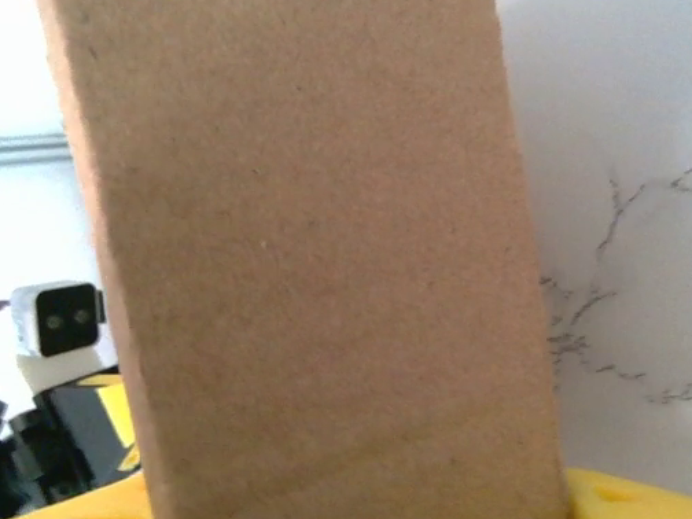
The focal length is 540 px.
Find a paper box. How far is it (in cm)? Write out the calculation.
Pixel: (310, 262)
Edge pixels: (111, 308), (530, 237)
Span in the image = √((530 - 111)² + (308 - 237)²) = 425 px
Real span ≈ 5.3 cm
Depth = focal length × real span / span in the image = 540 × 5.3 / 425 = 6.7 cm
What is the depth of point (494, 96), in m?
0.07
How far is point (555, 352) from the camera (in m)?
0.13
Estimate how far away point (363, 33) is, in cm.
6.5
